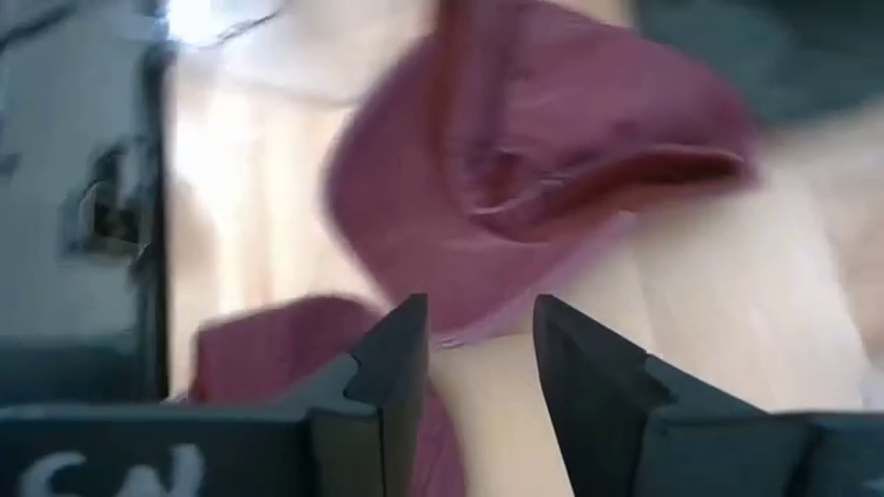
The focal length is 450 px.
To point right at the soft maroon fabric hat at x=263, y=351, the image-frame shift for the gripper is down.
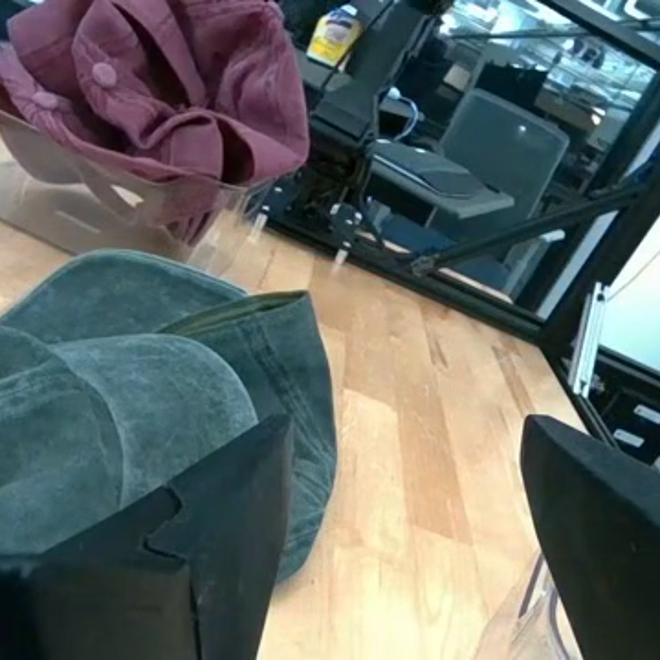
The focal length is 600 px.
To point right at the top button at x=105, y=76, the image-frame shift for the gripper is up.
